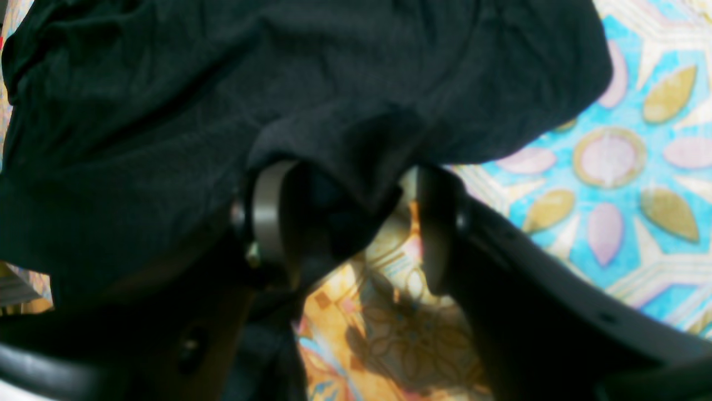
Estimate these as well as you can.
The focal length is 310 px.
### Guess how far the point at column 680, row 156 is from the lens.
81 mm

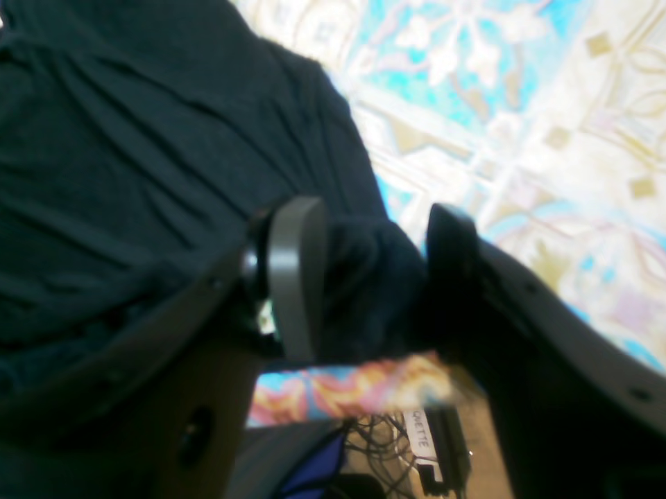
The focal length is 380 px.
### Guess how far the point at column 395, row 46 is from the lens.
166 mm

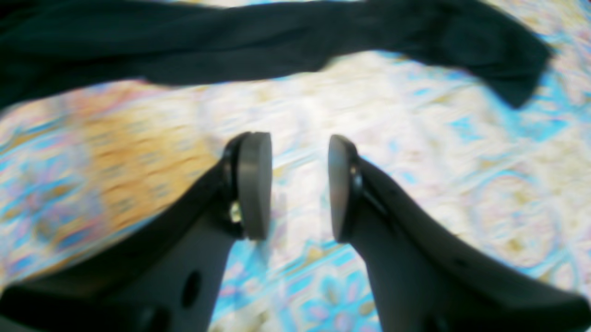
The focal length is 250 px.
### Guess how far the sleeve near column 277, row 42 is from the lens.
241 mm

